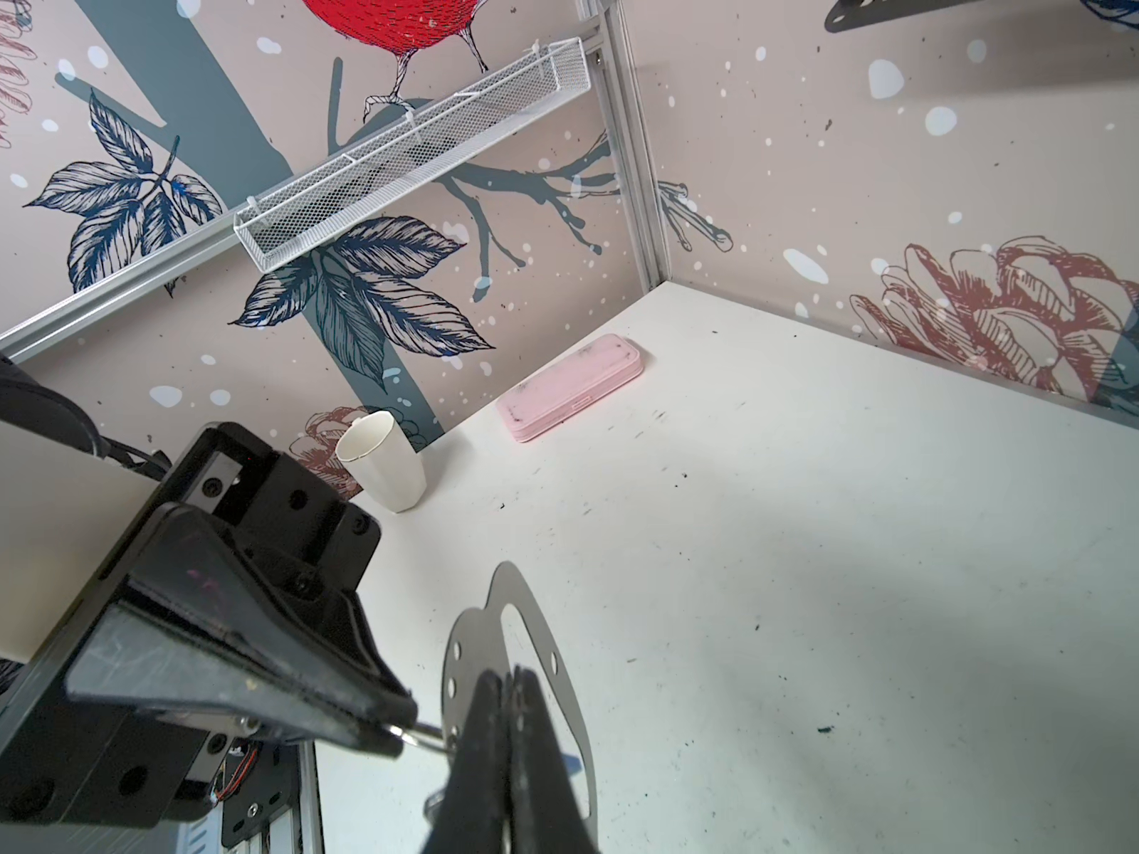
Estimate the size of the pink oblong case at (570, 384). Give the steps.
Physical size ≈ 20.1 cm
Endpoints: (506, 423), (634, 347)
Size in the image = √((634 - 506)² + (423 - 347)²) = 149 px
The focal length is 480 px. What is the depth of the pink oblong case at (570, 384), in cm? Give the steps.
Distance = focal length · physical size / size in the image = 480 · 20.1 / 149 = 64.8 cm
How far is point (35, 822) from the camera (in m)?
0.110
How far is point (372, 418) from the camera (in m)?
0.637
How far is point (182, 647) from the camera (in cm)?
11.0
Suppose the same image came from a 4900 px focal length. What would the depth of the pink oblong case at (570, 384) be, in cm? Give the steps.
Distance = focal length · physical size / size in the image = 4900 · 20.1 / 149 = 661.0 cm
